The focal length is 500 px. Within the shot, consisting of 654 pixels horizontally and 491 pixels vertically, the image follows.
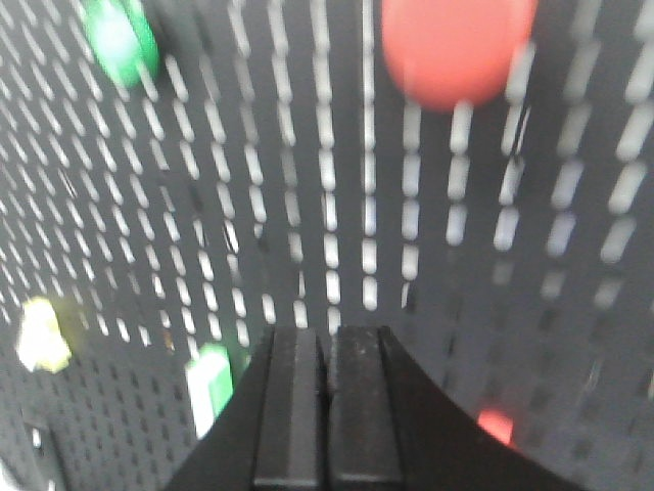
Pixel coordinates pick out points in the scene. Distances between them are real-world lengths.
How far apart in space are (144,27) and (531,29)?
135 millimetres

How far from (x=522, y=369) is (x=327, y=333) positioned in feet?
0.259

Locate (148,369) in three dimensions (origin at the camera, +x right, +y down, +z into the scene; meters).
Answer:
(-0.099, 0.079, 0.282)

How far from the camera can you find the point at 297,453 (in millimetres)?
73

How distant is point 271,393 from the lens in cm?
8.9

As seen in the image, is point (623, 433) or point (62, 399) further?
point (62, 399)

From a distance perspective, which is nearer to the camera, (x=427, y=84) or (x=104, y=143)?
(x=427, y=84)

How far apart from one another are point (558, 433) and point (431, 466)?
15.3 cm

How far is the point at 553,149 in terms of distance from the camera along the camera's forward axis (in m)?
0.160

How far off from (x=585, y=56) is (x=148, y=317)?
0.750 feet

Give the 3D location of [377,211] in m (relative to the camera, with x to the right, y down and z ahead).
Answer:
(0.019, -0.007, 0.191)

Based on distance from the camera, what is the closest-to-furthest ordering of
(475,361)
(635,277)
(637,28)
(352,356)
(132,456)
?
(352,356) → (637,28) → (635,277) → (475,361) → (132,456)

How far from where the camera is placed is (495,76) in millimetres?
140

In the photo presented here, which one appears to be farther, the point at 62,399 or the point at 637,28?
the point at 62,399

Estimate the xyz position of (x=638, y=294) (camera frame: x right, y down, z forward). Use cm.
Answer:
(9.9, 2.1, 16.3)

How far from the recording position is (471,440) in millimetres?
72

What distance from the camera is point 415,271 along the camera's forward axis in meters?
0.192

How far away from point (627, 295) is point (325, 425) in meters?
0.128

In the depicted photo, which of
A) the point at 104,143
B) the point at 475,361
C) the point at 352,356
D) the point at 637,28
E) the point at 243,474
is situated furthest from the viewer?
the point at 104,143

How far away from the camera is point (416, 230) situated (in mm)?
186

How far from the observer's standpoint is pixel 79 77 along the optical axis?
0.765 ft

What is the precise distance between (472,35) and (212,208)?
0.132m

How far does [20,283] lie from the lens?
0.315m
